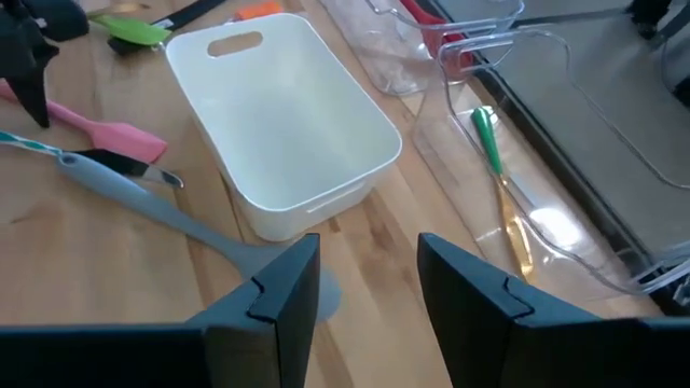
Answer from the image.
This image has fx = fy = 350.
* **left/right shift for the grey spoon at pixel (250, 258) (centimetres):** left: 9.0
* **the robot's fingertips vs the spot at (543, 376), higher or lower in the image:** higher
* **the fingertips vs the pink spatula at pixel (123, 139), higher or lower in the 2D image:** lower
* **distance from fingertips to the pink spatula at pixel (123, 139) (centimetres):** 31.7
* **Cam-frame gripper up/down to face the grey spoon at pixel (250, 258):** down
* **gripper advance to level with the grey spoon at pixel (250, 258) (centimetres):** 16.5
